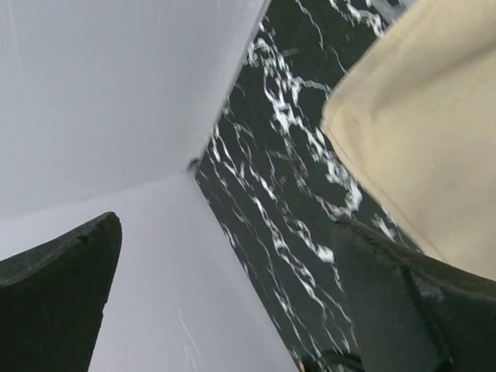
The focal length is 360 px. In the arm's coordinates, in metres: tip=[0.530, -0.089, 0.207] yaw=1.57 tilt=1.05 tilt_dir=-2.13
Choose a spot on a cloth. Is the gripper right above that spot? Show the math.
Cloth: pixel (455, 123)
Where the gripper would land: (451, 143)
Offset right in the image ~ 0.000 m
Offset up in the image ~ 0.014 m
Image right, in the arm's axes = (cos(yaw), sin(yaw)) = (cos(1.57), sin(1.57)) = (0.001, 1.000)
Image up, in the arm's axes = (-sin(yaw), cos(yaw)) = (-1.000, 0.001)
Move = offset right * image right + offset up * image up = 0.000 * (0.001, 1.000) + 0.014 * (-1.000, 0.001) = (-0.014, 0.000) m
Target = tip + move = (0.530, -0.089) + (-0.014, 0.000) = (0.516, -0.089) m
Distance to move = sqrt((-0.014)**2 + 0.000**2) = 0.014 m
Lined up (within 0.02 m)? 0.014 < 0.02, so yes
